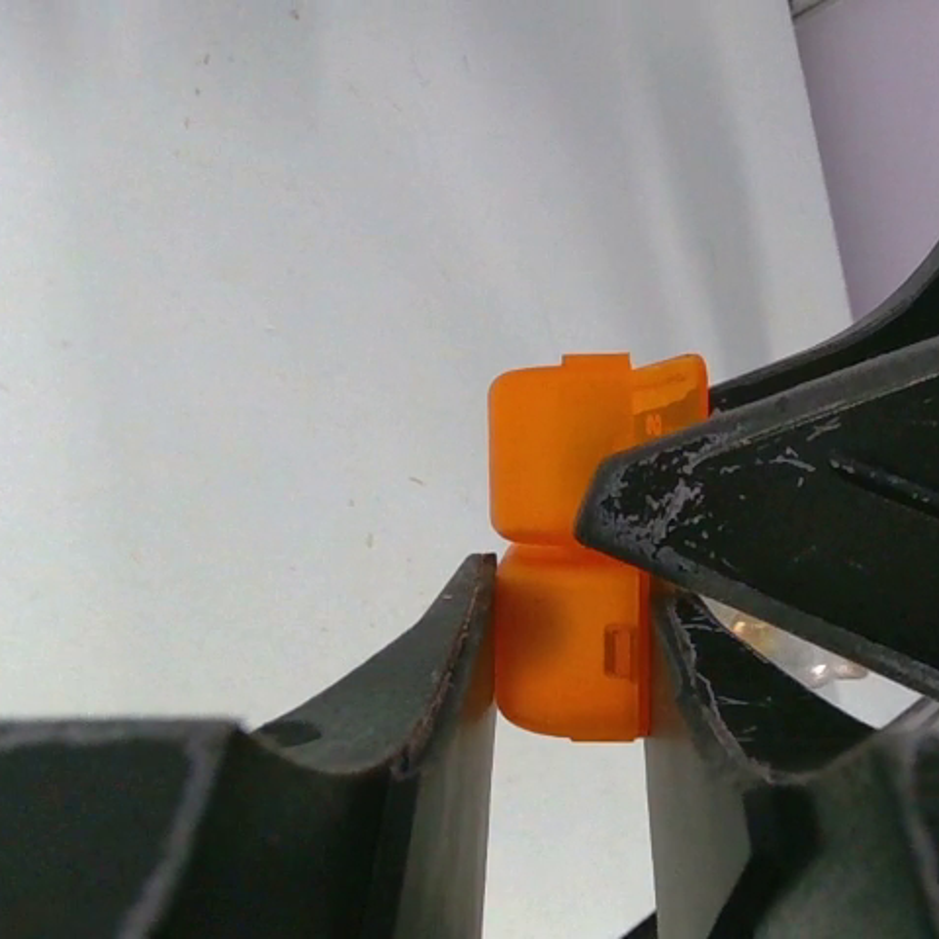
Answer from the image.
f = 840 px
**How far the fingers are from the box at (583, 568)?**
about 2.5 centimetres

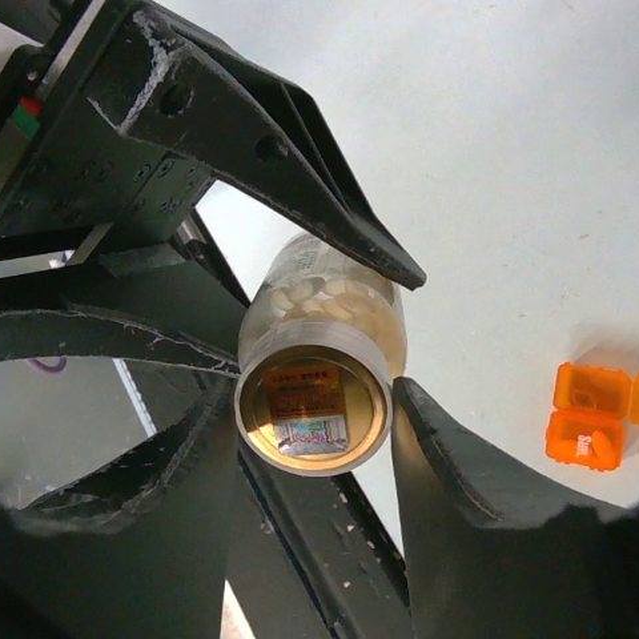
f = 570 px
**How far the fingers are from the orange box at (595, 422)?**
about 24.1 centimetres

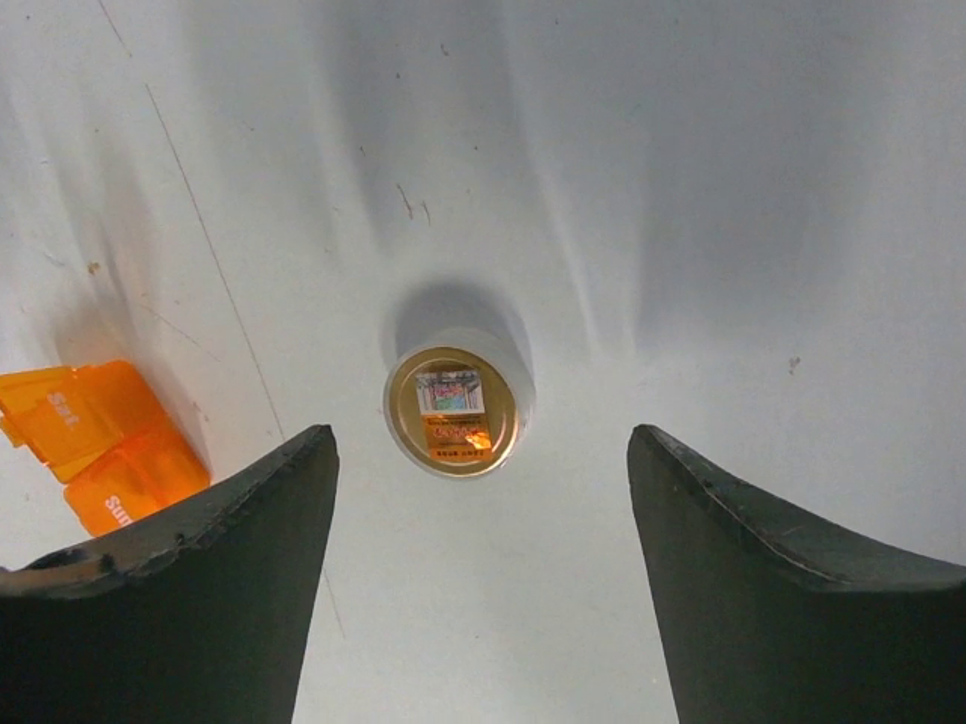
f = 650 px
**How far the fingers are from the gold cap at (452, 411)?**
about 2.3 centimetres

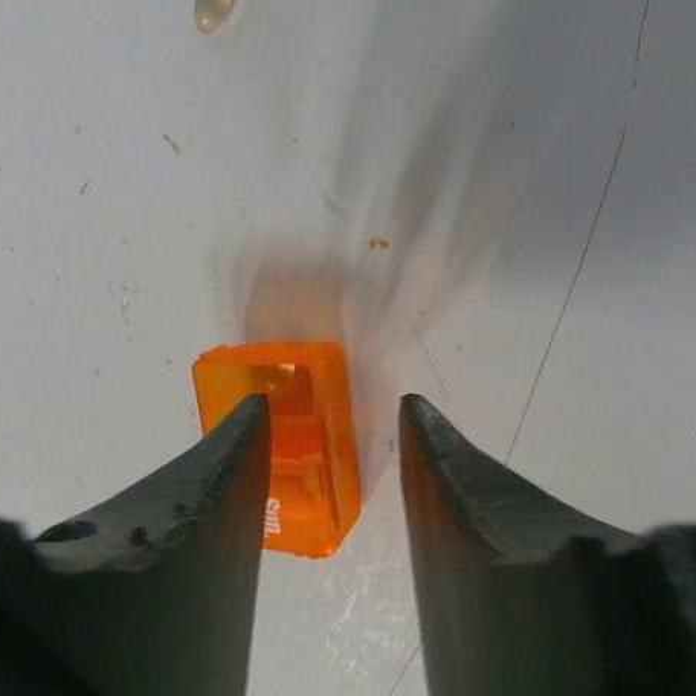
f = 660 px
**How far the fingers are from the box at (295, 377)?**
about 2.5 centimetres

